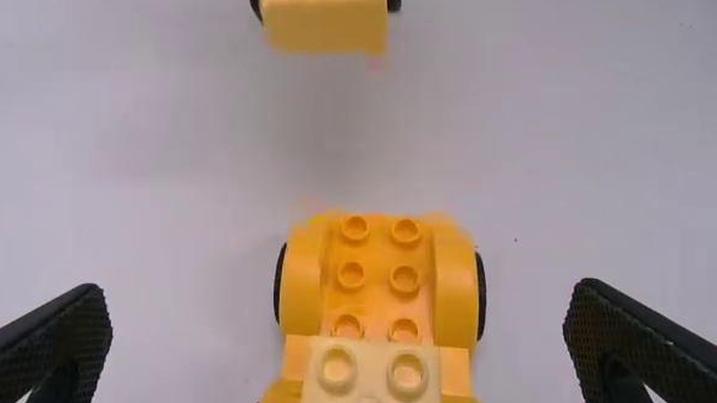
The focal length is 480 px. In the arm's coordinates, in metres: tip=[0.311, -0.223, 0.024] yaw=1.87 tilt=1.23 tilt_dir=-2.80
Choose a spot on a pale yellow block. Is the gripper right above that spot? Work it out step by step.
Pale yellow block: at (371, 388)
Spot straight below the gripper: (352, 354)
Offset right in the picture ≈ 0.005 m
Offset up in the picture ≈ -0.008 m
Picture right, in the arm's axes = (cos(yaw), sin(yaw)) = (cos(1.87), sin(1.87)) = (-0.295, 0.956)
Picture up, in the arm's axes = (-sin(yaw), cos(yaw)) = (-0.956, -0.295)
Move = offset right × picture right + offset up × picture up = 0.005 × (-0.295, 0.956) + (-0.008) × (-0.956, -0.295) = (0.006, 0.007) m
New position = tip + move = (0.311, -0.223) + (0.006, 0.007) = (0.317, -0.216) m
Length of the move = √(0.006² + 0.007²) = 0.009 m
Lined up (within 0.02 m)? 0.009 < 0.02, so yes
